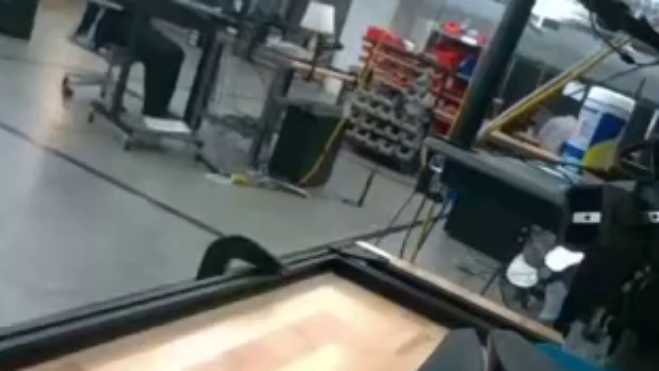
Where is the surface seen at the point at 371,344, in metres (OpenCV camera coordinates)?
(0.037, 0.135, 0.577)

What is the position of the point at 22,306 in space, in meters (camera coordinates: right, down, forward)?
(-0.823, 0.332, 1.961)

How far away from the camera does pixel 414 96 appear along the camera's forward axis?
3918mm

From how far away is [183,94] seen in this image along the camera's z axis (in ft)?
12.783

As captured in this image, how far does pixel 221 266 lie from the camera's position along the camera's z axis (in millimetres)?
666

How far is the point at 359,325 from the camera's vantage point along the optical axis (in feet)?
1.980

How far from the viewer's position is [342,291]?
68.6cm

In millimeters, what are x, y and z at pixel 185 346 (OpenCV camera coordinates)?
(-101, 115, 498)

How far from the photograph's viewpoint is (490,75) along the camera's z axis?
41.84 inches

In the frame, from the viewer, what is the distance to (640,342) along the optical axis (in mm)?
582

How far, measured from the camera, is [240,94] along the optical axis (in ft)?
13.337

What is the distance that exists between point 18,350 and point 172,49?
11.319 feet

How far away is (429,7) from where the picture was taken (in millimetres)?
4269

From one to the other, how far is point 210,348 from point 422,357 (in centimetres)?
18.7
